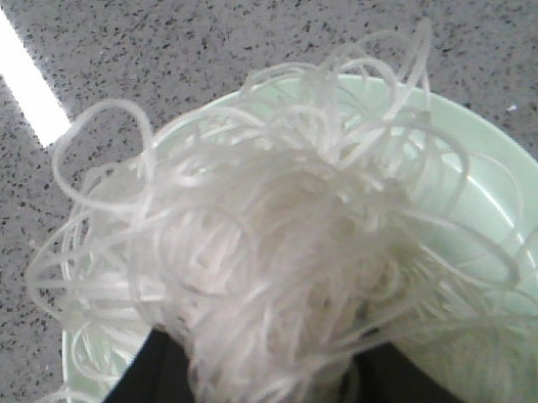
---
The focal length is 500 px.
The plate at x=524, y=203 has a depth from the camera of 18 cm.
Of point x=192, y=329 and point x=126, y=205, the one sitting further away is point x=126, y=205.
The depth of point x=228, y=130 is 13 cm.
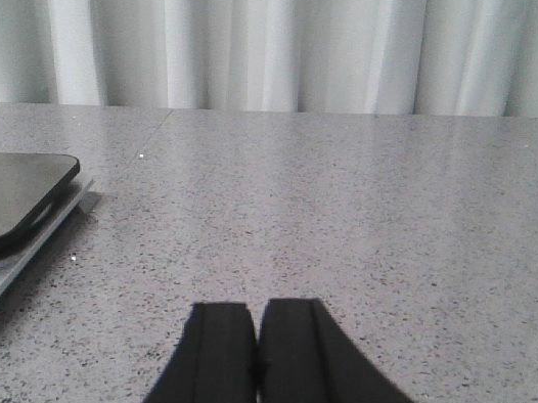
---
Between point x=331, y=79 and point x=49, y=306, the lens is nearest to point x=49, y=306.
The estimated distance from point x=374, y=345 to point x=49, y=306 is 17 cm.
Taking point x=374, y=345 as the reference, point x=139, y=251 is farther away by 7 cm.
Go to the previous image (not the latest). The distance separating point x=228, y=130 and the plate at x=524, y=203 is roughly 12 cm.
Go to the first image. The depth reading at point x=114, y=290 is 13 cm.
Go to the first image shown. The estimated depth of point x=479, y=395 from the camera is 16 cm.
